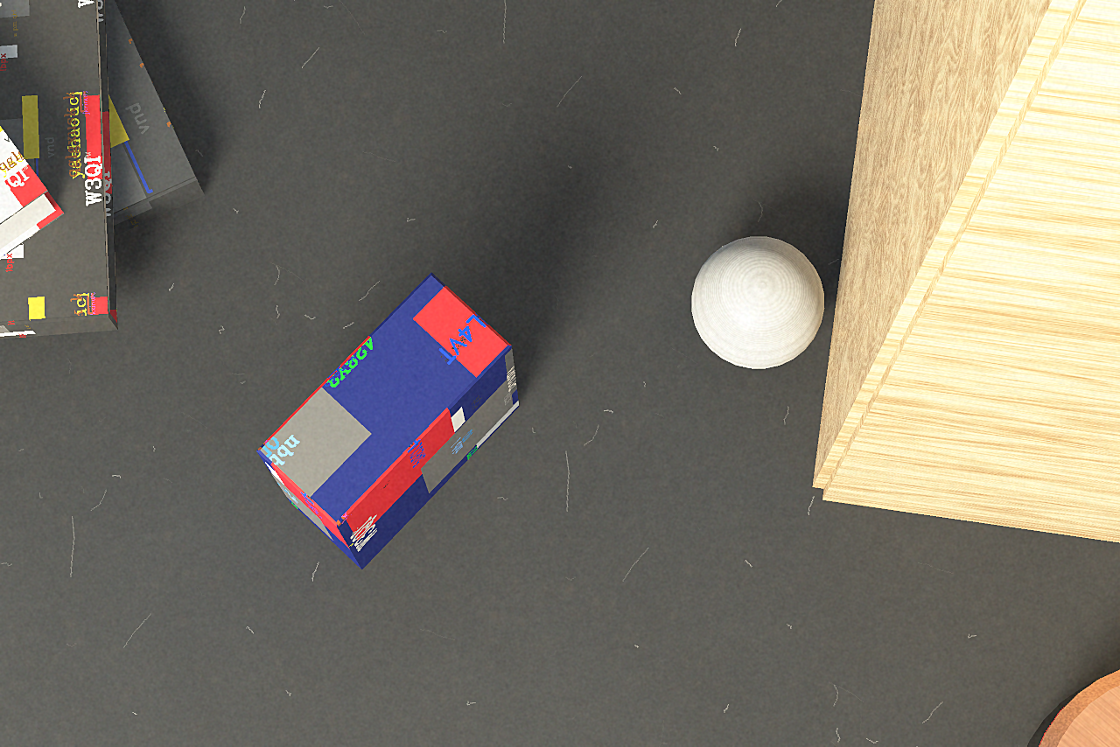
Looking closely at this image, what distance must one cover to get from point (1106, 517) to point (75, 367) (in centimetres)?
31.3

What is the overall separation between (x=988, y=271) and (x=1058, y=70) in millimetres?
117

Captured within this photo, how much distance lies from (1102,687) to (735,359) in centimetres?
14.2

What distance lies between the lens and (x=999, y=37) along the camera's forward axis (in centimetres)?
44.1

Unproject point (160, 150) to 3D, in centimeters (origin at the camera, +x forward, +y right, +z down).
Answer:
(78.5, -12.2, -6.8)

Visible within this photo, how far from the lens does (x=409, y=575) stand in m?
0.773

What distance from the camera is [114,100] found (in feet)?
2.587

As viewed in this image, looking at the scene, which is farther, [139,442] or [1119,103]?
[139,442]

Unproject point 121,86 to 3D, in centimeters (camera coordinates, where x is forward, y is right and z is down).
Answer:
(78.9, -13.5, -8.8)

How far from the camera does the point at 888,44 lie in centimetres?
71.9

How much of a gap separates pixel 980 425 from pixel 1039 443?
0.78 inches

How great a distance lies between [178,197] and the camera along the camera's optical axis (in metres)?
0.791

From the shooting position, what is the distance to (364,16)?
0.812m

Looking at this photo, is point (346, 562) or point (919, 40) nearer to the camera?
point (919, 40)

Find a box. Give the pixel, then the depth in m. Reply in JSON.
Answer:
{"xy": [395, 421], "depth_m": 0.699}

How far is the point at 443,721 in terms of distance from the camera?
76.4 centimetres

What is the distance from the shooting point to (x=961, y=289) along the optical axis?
526 mm

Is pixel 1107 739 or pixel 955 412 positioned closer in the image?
pixel 955 412
